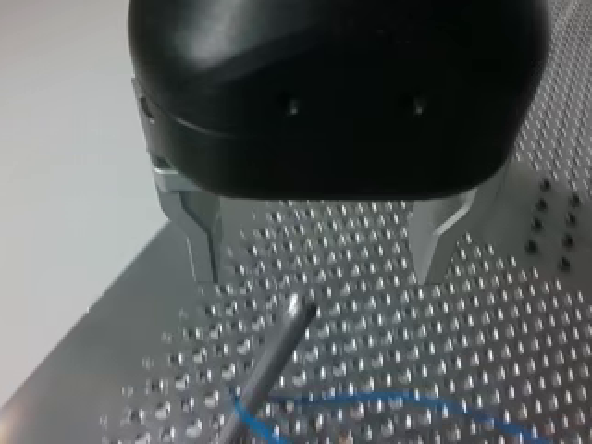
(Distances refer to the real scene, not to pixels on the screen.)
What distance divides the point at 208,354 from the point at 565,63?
0.601 m

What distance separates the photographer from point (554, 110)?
0.633m

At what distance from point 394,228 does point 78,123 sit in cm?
26.2

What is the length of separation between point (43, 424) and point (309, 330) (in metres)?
0.167

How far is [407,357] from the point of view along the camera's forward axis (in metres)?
0.377

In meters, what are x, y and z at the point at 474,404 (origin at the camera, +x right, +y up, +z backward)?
(0.117, -0.119, -0.370)

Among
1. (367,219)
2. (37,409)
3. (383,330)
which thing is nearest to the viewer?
(37,409)

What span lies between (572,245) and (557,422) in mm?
177

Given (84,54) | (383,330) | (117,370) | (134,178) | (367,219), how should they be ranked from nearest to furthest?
(117,370) < (383,330) < (134,178) < (367,219) < (84,54)

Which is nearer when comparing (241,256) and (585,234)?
(241,256)

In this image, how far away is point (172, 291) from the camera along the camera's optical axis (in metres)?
0.360

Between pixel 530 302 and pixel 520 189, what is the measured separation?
5.11 inches

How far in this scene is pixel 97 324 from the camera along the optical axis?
332 millimetres

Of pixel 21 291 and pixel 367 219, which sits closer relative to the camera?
pixel 21 291

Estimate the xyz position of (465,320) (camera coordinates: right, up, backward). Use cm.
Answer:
(12.4, -7.3, -41.5)

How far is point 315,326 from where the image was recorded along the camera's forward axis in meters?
0.373

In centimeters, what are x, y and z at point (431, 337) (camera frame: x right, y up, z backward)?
(9.5, -8.1, -39.3)

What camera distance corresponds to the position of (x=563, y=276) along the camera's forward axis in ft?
1.541

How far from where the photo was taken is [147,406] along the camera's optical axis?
0.309 metres

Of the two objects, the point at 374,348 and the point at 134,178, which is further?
the point at 134,178

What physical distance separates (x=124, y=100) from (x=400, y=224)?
24.9cm

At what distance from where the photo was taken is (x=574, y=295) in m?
0.459

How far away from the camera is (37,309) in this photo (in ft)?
1.081
